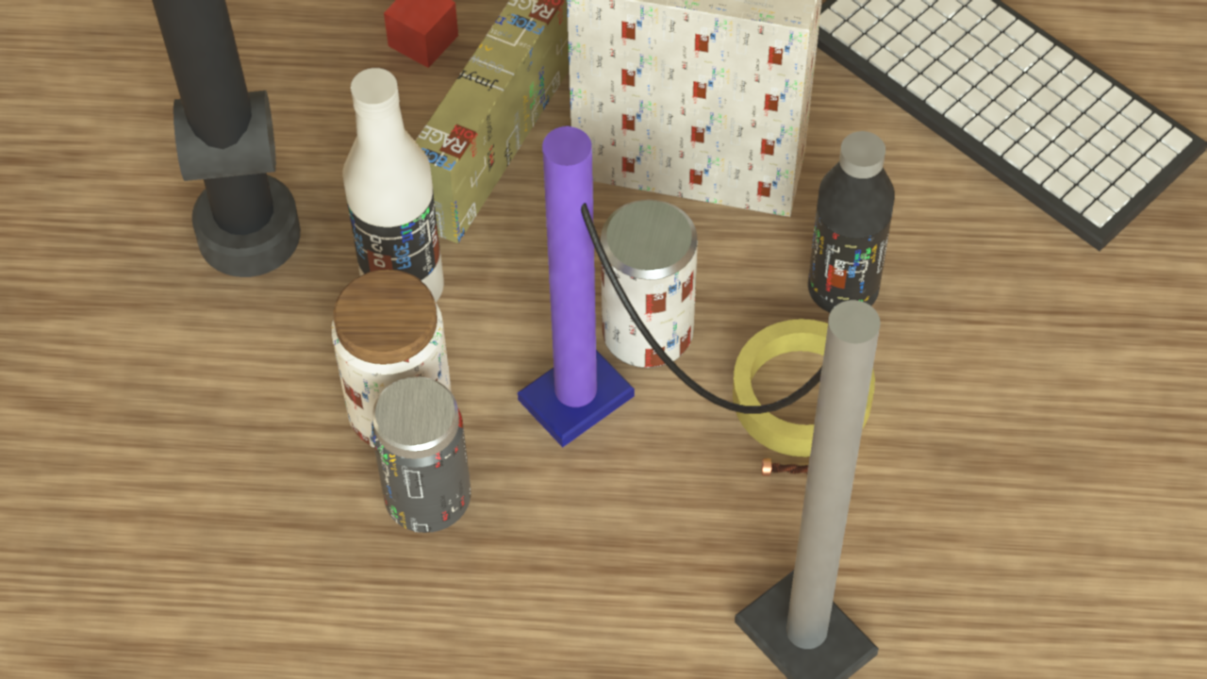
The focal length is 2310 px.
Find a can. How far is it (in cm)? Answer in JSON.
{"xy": [650, 280], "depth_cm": 155.6}
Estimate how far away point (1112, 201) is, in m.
1.709
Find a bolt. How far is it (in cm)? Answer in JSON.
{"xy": [782, 468], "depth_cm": 159.9}
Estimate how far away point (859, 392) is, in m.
1.247
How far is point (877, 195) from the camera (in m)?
1.571
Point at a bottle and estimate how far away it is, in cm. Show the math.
Position in the image: (389, 188)
Edge pixels: (345, 192), (431, 181)
Size in pixels = sqrt((431 - 345)**2 + (192 - 181)**2) = 87 px
Actual size ~ 5.9 cm
Distance from the camera = focal length * actual size / size in pixels = 2310 * 5.9 / 87 = 156.7 cm
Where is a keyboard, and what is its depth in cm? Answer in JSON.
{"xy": [1016, 105], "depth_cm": 175.8}
